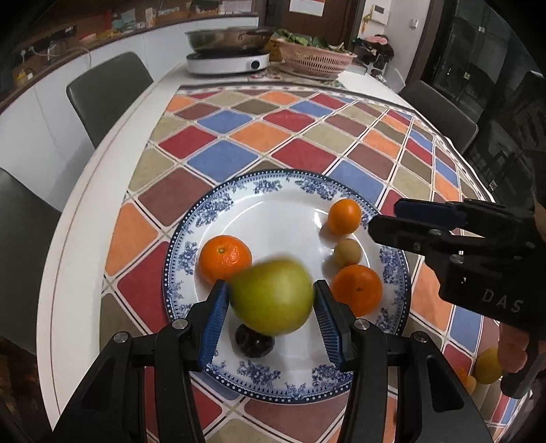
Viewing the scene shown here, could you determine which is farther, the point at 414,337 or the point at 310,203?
the point at 310,203

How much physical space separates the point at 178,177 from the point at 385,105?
0.568 m

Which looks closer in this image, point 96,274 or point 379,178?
point 96,274

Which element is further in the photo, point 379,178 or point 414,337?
point 379,178

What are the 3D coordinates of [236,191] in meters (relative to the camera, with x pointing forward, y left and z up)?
(0.202, 0.033, 0.040)

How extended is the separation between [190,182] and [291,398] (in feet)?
0.748

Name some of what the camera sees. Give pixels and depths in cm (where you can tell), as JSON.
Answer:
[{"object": "steel pan", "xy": [228, 51]}, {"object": "yellow fruit", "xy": [488, 365]}, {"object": "dark plum", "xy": [254, 340], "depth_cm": 12.0}, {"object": "green pear", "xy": [271, 296], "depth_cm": 8.8}, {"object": "blue-and-white plate", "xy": [212, 211], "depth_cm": 18.7}, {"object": "small brown fruit", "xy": [346, 253], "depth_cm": 16.6}]

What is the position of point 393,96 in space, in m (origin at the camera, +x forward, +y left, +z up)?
(0.543, -0.445, 0.489)

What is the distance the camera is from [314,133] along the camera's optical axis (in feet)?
0.967

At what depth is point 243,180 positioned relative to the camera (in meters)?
0.208

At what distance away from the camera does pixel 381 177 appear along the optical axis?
0.835ft

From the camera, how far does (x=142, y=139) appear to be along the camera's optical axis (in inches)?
10.43

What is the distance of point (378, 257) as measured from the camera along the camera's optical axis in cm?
17.9

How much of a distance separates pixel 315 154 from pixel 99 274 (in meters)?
0.291

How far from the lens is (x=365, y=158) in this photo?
0.898 ft

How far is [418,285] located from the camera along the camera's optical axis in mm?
173

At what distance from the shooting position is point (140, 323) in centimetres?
13.6

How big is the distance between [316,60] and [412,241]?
0.549 metres
